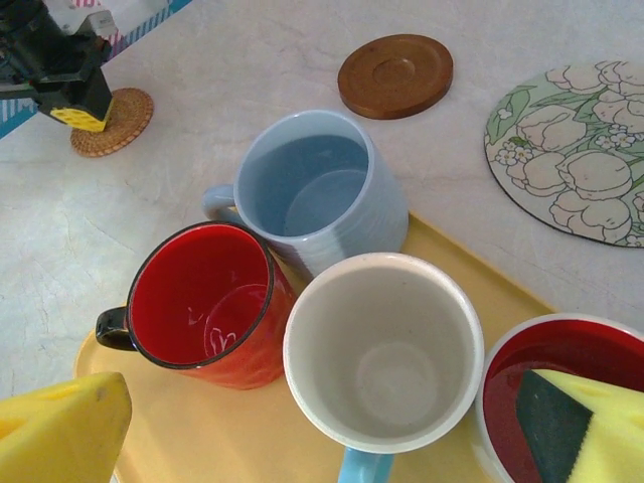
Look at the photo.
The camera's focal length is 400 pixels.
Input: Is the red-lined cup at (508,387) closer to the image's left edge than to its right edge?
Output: no
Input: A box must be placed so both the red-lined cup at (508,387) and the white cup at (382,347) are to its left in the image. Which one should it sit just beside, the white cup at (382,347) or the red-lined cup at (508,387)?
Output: the red-lined cup
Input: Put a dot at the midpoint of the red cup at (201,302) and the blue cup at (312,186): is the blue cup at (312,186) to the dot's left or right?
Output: right
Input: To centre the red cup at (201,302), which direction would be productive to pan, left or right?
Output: left
